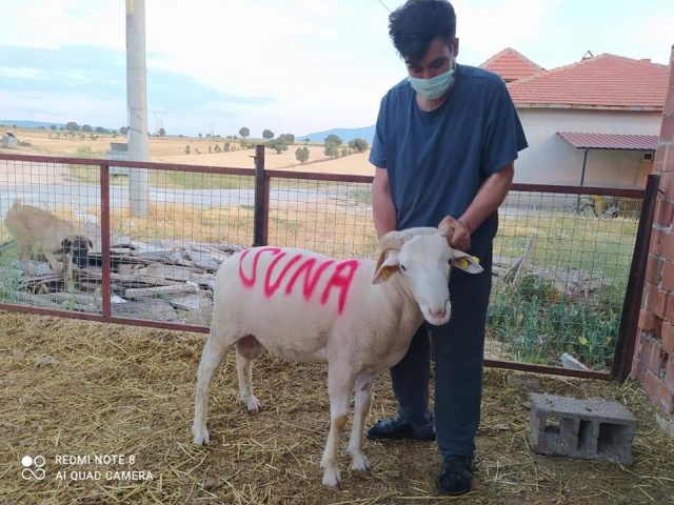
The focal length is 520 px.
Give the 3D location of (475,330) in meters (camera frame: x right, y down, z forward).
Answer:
(0.67, 0.38, 2.53)

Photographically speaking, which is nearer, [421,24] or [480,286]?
[421,24]

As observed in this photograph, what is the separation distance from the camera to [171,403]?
343 cm

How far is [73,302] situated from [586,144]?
65.7 feet

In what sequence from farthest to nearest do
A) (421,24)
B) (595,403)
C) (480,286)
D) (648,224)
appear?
(648,224), (595,403), (480,286), (421,24)

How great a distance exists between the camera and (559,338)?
434 centimetres

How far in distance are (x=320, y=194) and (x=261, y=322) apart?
7.04 ft

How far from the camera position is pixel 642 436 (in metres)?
3.18

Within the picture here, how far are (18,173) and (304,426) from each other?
12.9 ft

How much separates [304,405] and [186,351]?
1.30 m

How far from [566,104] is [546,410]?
21.8 metres

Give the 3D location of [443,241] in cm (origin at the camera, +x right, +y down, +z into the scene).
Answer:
(45, -5, 218)

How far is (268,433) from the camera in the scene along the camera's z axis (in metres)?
3.09

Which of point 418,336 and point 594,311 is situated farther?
point 594,311

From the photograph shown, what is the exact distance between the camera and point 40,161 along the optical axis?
4449 mm

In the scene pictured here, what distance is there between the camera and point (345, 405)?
2.55m

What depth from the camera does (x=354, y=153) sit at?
829 inches

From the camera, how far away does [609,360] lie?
4.27m

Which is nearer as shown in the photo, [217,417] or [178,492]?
[178,492]

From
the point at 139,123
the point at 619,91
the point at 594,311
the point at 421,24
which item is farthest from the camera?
the point at 619,91

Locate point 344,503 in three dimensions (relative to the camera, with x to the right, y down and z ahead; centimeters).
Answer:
(4, 119, 247)

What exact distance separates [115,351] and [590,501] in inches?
138

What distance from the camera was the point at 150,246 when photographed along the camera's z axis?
6.86 m
